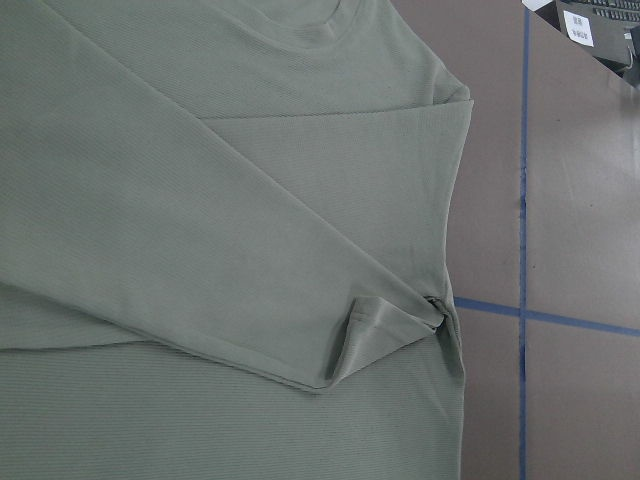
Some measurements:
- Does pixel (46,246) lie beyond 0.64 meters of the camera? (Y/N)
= N
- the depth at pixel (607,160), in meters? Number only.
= 0.681
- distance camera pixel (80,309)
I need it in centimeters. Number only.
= 27.6
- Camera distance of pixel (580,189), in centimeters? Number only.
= 62.8
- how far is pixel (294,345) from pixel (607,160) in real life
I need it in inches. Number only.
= 23.0
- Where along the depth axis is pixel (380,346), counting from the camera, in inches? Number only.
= 15.4
